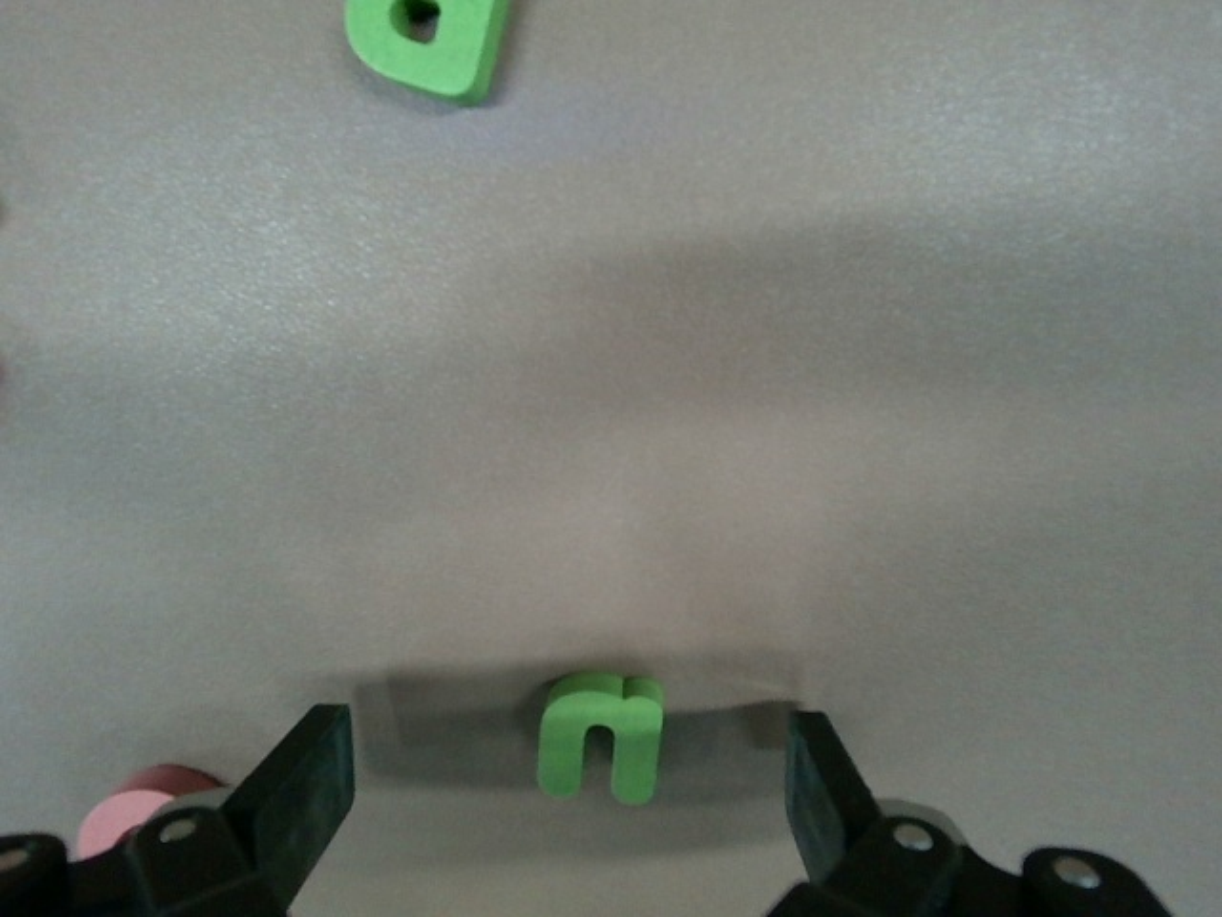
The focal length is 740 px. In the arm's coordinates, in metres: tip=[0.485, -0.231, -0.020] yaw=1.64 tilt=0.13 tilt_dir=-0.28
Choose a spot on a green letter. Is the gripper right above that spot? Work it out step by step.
Green letter: pixel (583, 702)
Where the gripper would land: (570, 746)
Offset right in the picture ≈ 0.006 m
Offset up in the picture ≈ 0.022 m
Picture right, in the arm's axes = (cos(yaw), sin(yaw)) = (cos(1.64), sin(1.64)) = (-0.069, 0.998)
Picture up, in the arm's axes = (-sin(yaw), cos(yaw)) = (-0.998, -0.069)
Move = offset right · picture right + offset up · picture up = 0.006 · (-0.069, 0.998) + 0.022 · (-0.998, -0.069) = (-0.022, 0.004) m
Goal = tip + move = (0.485, -0.231) + (-0.022, 0.004) = (0.463, -0.227) m
Length of the move = √((-0.022)² + 0.004²) = 0.022 m
Lined up (within 0.02 m)? 0.022 ≥ 0.02, so no
